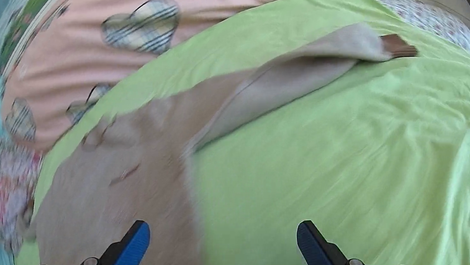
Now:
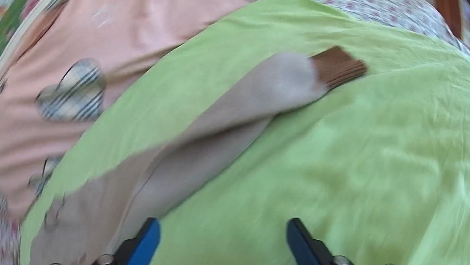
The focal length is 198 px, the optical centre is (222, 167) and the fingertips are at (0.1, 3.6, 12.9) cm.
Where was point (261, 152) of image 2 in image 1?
[348, 82]
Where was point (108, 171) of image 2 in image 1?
[180, 91]
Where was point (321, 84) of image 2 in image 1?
[387, 52]
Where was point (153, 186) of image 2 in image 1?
[258, 88]
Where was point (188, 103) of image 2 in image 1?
[272, 47]
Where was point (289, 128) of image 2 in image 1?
[367, 73]
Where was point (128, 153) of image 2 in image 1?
[206, 77]
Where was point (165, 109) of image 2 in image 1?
[248, 49]
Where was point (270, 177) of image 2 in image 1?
[359, 96]
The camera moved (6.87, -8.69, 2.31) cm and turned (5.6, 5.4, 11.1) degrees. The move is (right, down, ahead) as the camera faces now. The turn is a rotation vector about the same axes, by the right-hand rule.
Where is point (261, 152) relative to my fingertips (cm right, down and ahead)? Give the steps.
Same point in image 1: (348, 82)
Lens distortion: too large to triangulate
Depth by eye ≈ 16.5 cm
Right of the camera = (x − centre x) × depth ÷ focal length = (261 − 222) × 16.5 ÷ 198 = 3.2 cm
Down from the camera = (y − centre y) × depth ÷ focal length = (152 − 167) × 16.5 ÷ 198 = -1.2 cm
From the fingertips = (right, down, depth) − fingertips = (3.2, -1.2, 16.5) − (0.1, 3.6, 12.9) = (3.1, -4.8, 3.6) cm
Between the fingers? no
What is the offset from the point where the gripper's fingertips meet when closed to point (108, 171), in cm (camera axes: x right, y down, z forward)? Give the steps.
Same point in image 1: (180, 91)
Lens distortion: too large to triangulate
Depth by eye ≈ 29.0 cm
Right of the camera ≈ -19.0 cm
Down from the camera ≈ 0.5 cm
From the fingertips = (right, down, depth) − fingertips = (-19.0, 0.5, 29.0) − (0.1, 3.6, 12.9) = (-19.1, -3.1, 16.1) cm
Between the fingers? no
